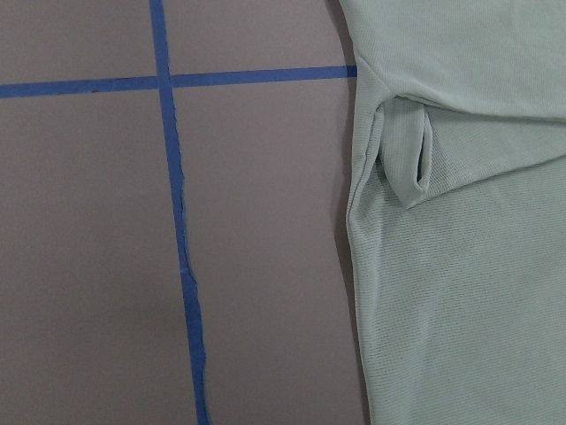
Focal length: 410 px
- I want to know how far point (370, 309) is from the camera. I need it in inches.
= 11.0
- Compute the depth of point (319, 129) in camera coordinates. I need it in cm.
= 30.8
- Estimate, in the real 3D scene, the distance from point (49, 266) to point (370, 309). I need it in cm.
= 20.8
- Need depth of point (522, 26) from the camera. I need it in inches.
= 14.3
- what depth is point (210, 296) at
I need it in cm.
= 26.9
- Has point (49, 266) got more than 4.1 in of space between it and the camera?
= yes
